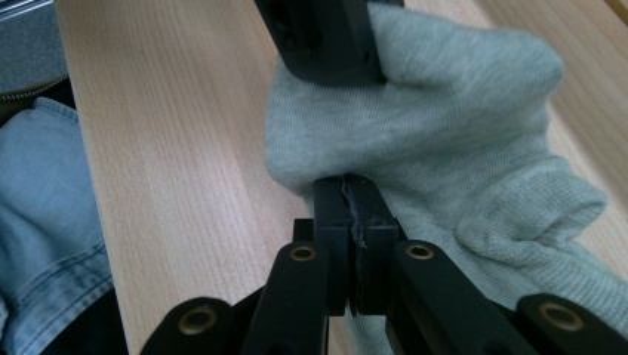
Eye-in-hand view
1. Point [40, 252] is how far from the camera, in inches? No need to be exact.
7
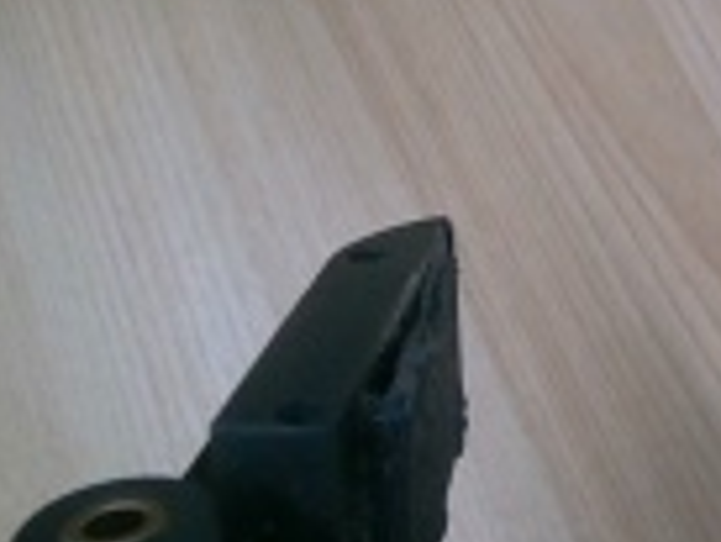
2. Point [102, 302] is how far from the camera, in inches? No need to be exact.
8
